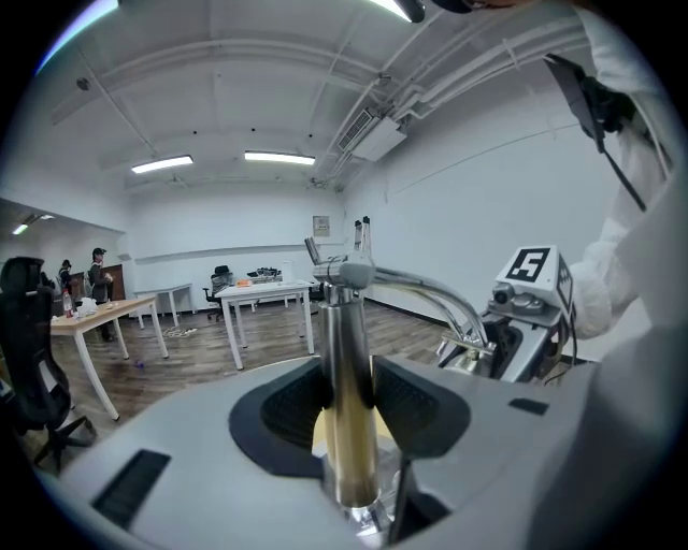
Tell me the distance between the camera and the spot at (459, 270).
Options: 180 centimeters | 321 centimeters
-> 180 centimeters
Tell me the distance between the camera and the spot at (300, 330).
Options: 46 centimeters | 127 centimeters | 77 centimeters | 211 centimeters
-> 211 centimeters
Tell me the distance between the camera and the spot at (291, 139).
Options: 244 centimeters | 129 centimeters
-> 244 centimeters
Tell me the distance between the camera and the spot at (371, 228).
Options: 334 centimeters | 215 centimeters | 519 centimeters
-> 334 centimeters
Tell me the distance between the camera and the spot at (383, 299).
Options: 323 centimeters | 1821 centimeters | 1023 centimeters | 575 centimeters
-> 323 centimeters
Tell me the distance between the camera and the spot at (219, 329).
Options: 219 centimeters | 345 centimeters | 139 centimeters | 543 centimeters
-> 219 centimeters
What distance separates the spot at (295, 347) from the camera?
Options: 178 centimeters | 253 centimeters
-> 178 centimeters
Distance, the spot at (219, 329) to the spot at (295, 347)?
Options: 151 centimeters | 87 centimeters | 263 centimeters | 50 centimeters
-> 151 centimeters
